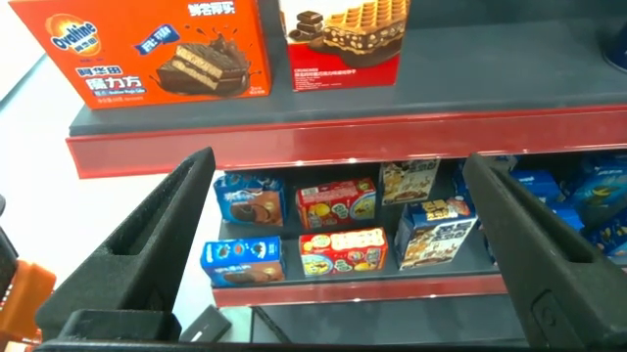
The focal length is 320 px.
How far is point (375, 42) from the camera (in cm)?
25.1
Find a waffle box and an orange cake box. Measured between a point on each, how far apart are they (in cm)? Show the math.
Waffle box: at (345, 33), depth ≈ 24.3 cm
Orange cake box: at (142, 52), depth ≈ 24.1 cm
Offset across the image ≈ 15.4 cm
Depth offset = 24.3 - 24.1 = 0.2 cm
Total distance = sqrt(offset across the image^2 + depth offset^2) = sqrt(15.4^2 + 0.2^2) = 15.4 cm
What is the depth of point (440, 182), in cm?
67.0
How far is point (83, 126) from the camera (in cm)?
26.6
